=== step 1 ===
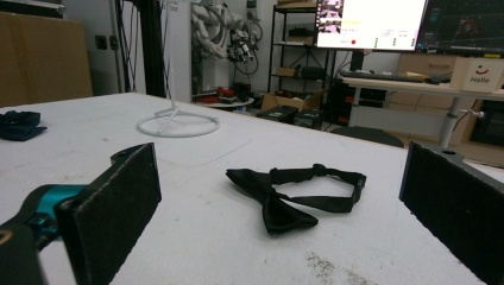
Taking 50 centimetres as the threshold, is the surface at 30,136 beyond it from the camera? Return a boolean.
False
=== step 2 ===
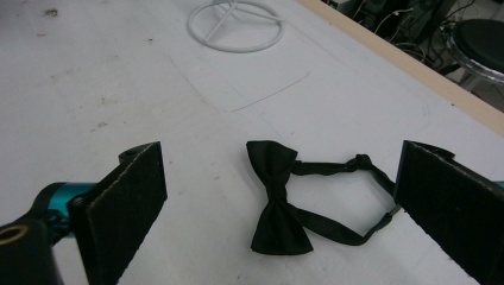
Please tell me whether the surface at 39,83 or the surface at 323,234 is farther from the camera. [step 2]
The surface at 39,83
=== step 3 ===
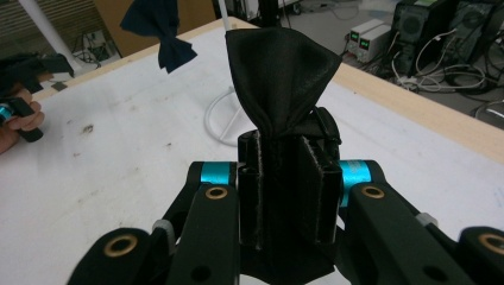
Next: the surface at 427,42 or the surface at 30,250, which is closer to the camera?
The surface at 30,250
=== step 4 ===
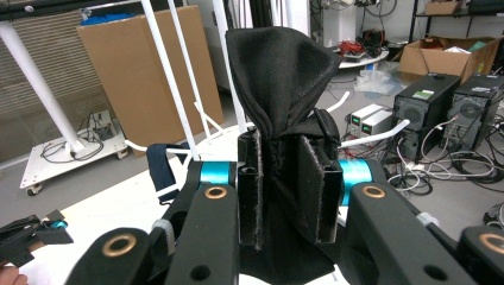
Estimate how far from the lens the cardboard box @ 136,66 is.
168.0 centimetres
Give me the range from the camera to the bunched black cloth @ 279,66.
9.0 centimetres
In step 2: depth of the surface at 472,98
33.8 centimetres
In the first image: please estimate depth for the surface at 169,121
43.5 centimetres
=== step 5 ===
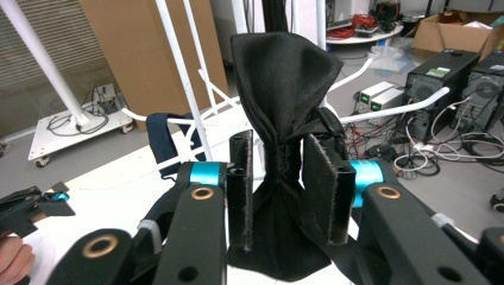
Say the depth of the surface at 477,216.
100.0 centimetres
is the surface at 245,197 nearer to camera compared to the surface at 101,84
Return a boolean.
True
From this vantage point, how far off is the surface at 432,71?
122.7 centimetres
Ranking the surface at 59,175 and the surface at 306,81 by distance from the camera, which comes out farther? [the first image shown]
The surface at 306,81
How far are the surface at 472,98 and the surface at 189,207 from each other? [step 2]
38.1 centimetres
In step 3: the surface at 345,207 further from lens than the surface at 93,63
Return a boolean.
False
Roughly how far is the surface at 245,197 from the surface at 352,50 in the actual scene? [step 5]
282.3 centimetres
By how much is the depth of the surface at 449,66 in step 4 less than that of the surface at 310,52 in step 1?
126.5 centimetres
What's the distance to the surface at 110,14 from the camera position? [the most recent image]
148.6 centimetres
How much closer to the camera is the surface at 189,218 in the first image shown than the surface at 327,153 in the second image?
3.8 centimetres
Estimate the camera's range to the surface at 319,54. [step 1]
311.9 centimetres
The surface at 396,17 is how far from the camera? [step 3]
128.6 centimetres
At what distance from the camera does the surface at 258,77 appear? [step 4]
9.1 centimetres
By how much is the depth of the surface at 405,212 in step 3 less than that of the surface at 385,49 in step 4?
263.7 centimetres
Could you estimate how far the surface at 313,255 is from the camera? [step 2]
19.3 centimetres
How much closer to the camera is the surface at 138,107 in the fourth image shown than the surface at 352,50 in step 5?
75.1 centimetres
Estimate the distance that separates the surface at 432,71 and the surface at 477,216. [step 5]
66.8 centimetres
